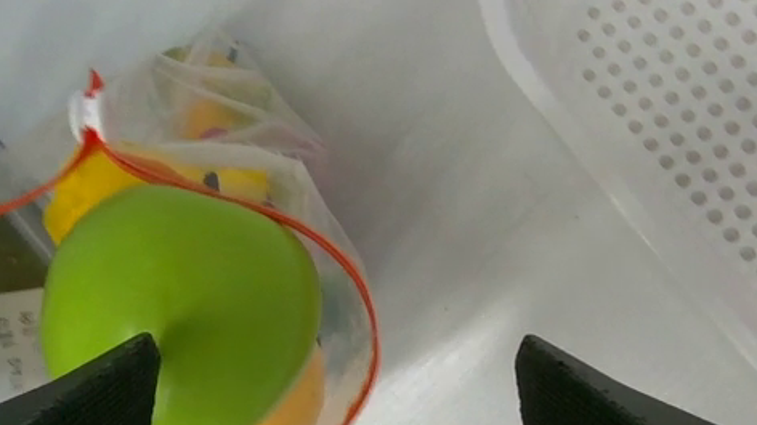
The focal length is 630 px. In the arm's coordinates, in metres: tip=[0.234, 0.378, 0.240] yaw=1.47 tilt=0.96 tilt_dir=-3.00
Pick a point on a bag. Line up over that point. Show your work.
Bag: at (90, 156)
Going straight down, the gripper lands at: (454, 313)
Error right in the picture ≈ -0.085 m
Error up in the picture ≈ 0.055 m
Picture right, in the arm's axes = (cos(yaw), sin(yaw)) = (cos(1.47), sin(1.47)) = (0.101, 0.995)
Picture up, in the arm's axes = (-sin(yaw), cos(yaw)) = (-0.995, 0.101)
Move = error right · picture right + error up · picture up = -0.085 · (0.101, 0.995) + 0.055 · (-0.995, 0.101) = (-0.063, -0.079) m
Goal = tip + move = (0.234, 0.378) + (-0.063, -0.079) = (0.171, 0.299) m
Length of the move = √((-0.063)² + (-0.079)²) = 0.101 m
Already lined up (within 0.02 m)? 0.101 ≥ 0.02, so no
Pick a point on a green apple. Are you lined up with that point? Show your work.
Green apple: at (190, 268)
Going straight down, the gripper lands at: (454, 313)
Error right in the picture ≈ -0.042 m
Error up in the picture ≈ 0.019 m
Picture right, in the arm's axes = (cos(yaw), sin(yaw)) = (cos(1.47), sin(1.47)) = (0.101, 0.995)
Picture up, in the arm's axes = (-sin(yaw), cos(yaw)) = (-0.995, 0.101)
Move = error right · picture right + error up · picture up = -0.042 · (0.101, 0.995) + 0.019 · (-0.995, 0.101) = (-0.023, -0.040) m
Goal = tip + move = (0.234, 0.378) + (-0.023, -0.040) = (0.211, 0.338) m
Length of the move = √((-0.023)² + (-0.040)²) = 0.046 m
Lined up (within 0.02 m)? 0.046 ≥ 0.02, so no
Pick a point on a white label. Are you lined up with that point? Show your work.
White label: at (7, 316)
Going straight down, the gripper lands at: (454, 313)
Error right in the picture ≈ -0.128 m
Error up in the picture ≈ 0.003 m
Picture right, in the arm's axes = (cos(yaw), sin(yaw)) = (cos(1.47), sin(1.47)) = (0.101, 0.995)
Picture up, in the arm's axes = (-sin(yaw), cos(yaw)) = (-0.995, 0.101)
Move = error right · picture right + error up · picture up = -0.128 · (0.101, 0.995) + 0.003 · (-0.995, 0.101) = (-0.016, -0.127) m
Goal = tip + move = (0.234, 0.378) + (-0.016, -0.127) = (0.218, 0.251) m
Length of the move = √((-0.016)² + (-0.127)²) = 0.128 m
Lined up (within 0.02 m)? 0.128 ≥ 0.02, so no
